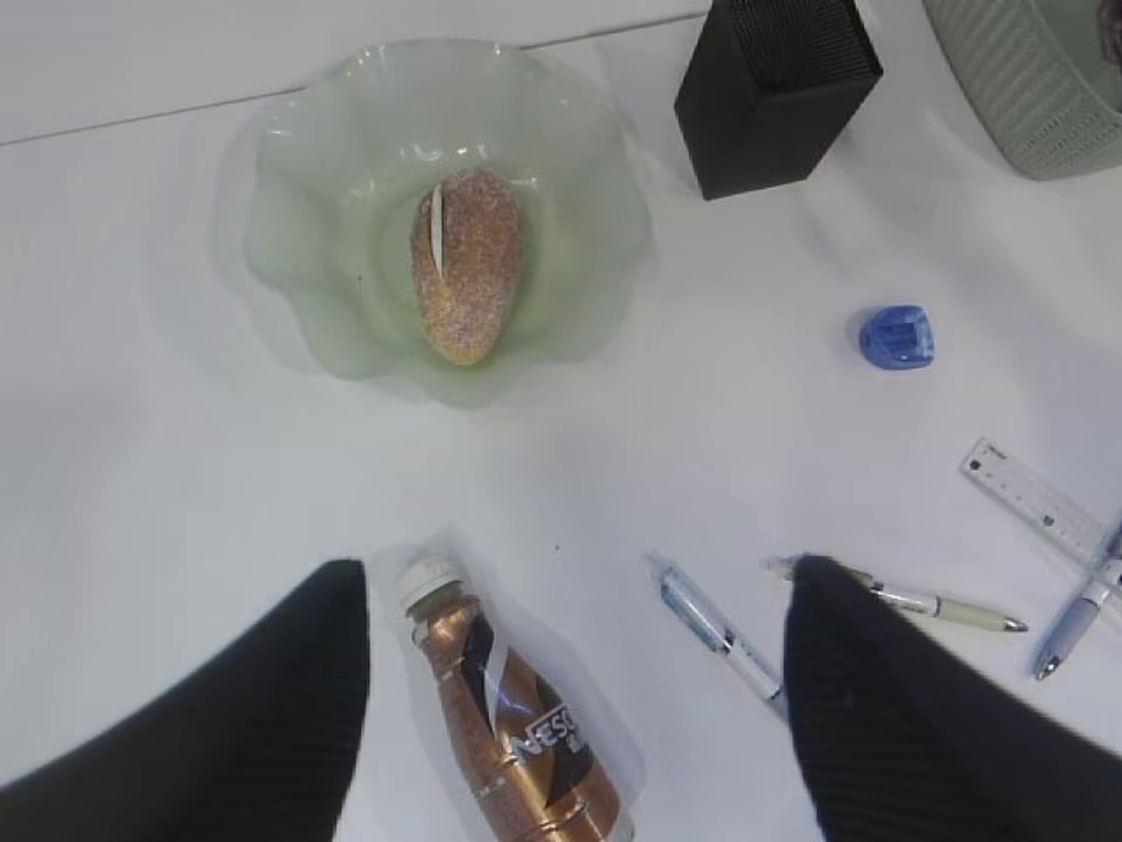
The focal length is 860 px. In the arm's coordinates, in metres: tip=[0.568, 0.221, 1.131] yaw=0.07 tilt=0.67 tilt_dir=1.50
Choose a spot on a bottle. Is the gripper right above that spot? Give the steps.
Bottle: pixel (539, 784)
Going straight down, the gripper lands at: (497, 641)
Gap right in the picture ≈ 0.020 m
Gap up in the picture ≈ -0.061 m
Picture right, in the arm's axes = (cos(yaw), sin(yaw)) = (cos(0.07), sin(0.07)) = (0.998, 0.070)
Picture up, in the arm's axes = (-sin(yaw), cos(yaw)) = (-0.070, 0.998)
Move = gap right · picture right + gap up · picture up = 0.020 · (0.998, 0.070) + (-0.061) · (-0.070, 0.998) = (0.024, -0.059) m
Goal = tip + move = (0.568, 0.221) + (0.024, -0.059) = (0.592, 0.162) m
Length of the move = √(0.024² + (-0.059)²) = 0.064 m
Lined up (within 0.02 m)? 0.064 ≥ 0.02, so no
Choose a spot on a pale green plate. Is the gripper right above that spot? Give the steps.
Pale green plate: pixel (411, 113)
Going straight down, the gripper lands at: (497, 641)
Gap right in the picture ≈ -0.059 m
Gap up in the picture ≈ 0.301 m
Picture right, in the arm's axes = (cos(yaw), sin(yaw)) = (cos(0.07), sin(0.07)) = (0.998, 0.070)
Picture up, in the arm's axes = (-sin(yaw), cos(yaw)) = (-0.070, 0.998)
Move = gap right · picture right + gap up · picture up = -0.059 · (0.998, 0.070) + 0.301 · (-0.070, 0.998) = (-0.080, 0.296) m
Goal = tip + move = (0.568, 0.221) + (-0.080, 0.296) = (0.488, 0.517) m
Length of the move = √((-0.080)² + 0.296²) = 0.307 m
Lined up (within 0.02 m)? 0.307 ≥ 0.02, so no
